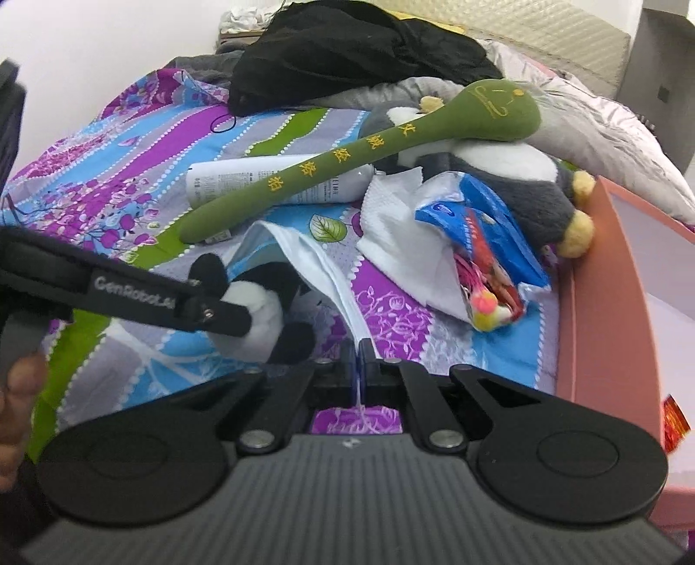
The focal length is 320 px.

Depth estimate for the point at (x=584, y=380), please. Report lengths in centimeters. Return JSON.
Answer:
{"result_cm": 18.8}
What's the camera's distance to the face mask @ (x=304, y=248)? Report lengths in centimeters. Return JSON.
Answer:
{"result_cm": 16.4}
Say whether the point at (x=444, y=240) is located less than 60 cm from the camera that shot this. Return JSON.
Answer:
{"result": true}
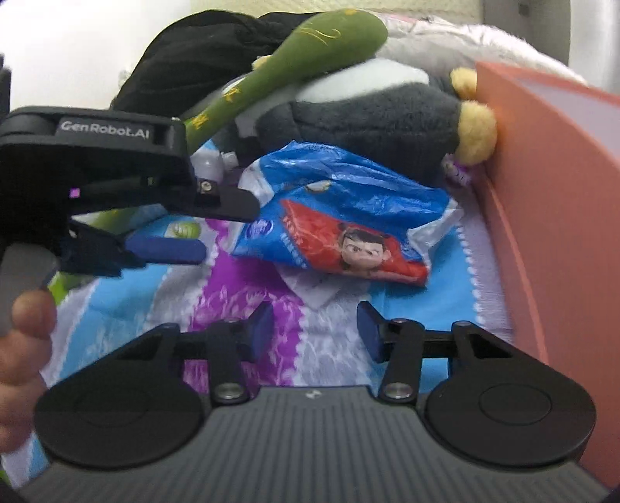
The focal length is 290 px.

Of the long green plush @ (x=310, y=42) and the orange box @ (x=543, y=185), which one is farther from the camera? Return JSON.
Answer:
{"result": "long green plush"}
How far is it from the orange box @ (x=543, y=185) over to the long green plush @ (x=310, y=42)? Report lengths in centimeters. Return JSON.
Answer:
{"result_cm": 22.9}
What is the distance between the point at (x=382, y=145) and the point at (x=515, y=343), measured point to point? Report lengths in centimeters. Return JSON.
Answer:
{"result_cm": 15.9}
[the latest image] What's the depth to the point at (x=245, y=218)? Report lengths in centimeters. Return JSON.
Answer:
{"result_cm": 15.3}
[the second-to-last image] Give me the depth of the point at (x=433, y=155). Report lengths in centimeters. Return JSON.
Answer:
{"result_cm": 33.3}
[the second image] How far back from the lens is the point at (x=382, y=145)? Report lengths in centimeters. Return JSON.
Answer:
{"result_cm": 19.5}
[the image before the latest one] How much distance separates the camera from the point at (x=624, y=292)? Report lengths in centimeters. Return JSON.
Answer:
{"result_cm": 17.5}
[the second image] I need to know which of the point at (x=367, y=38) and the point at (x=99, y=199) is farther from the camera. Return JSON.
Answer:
{"result": "point at (x=367, y=38)"}
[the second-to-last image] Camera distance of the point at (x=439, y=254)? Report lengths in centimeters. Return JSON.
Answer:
{"result_cm": 27.2}
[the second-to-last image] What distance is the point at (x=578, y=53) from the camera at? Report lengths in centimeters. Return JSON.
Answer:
{"result_cm": 113.2}
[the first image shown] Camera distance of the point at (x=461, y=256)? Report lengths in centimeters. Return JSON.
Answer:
{"result_cm": 26.3}
